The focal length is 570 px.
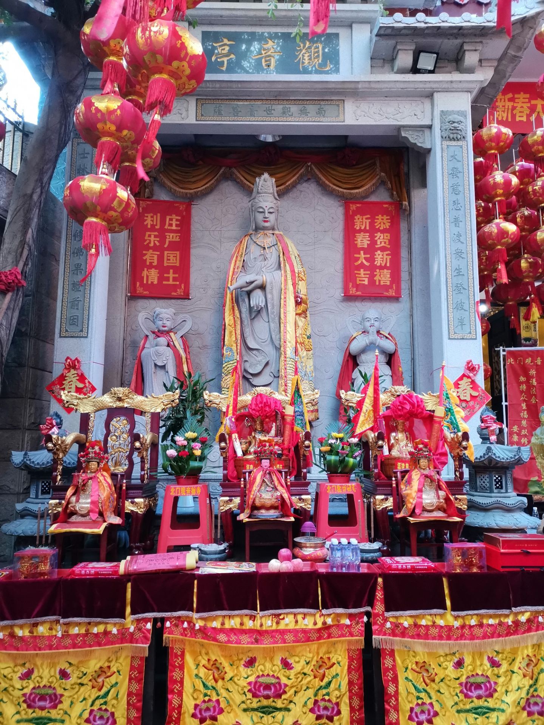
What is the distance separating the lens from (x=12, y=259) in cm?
462

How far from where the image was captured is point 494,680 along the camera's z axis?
2521 millimetres

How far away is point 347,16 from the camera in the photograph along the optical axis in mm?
5914

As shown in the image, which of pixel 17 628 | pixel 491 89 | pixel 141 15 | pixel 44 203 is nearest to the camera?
pixel 17 628

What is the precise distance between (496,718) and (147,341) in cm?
470

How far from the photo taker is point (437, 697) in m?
2.49

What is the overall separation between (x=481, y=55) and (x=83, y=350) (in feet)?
16.6

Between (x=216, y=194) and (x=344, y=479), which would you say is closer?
(x=344, y=479)

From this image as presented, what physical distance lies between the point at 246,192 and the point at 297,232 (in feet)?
2.57

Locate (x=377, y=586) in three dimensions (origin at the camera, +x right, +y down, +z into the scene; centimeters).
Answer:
(48, 103, 263)

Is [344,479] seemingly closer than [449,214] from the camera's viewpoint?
Yes

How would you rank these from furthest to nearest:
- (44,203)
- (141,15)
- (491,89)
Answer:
(491,89), (44,203), (141,15)

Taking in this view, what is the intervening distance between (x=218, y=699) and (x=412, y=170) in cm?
583

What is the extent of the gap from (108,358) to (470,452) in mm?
3973

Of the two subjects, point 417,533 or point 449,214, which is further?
point 449,214

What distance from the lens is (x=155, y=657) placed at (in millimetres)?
2660

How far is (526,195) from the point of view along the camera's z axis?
21.6 ft

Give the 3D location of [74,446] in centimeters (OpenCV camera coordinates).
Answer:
(-180, 77, 524)

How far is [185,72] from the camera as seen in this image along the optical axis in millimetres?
3529

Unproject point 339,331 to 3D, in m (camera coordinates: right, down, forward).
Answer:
(0.78, -0.36, 6.62)

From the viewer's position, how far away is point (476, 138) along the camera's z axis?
629cm

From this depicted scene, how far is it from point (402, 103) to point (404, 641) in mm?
5256

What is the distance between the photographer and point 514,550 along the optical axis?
9.14 ft
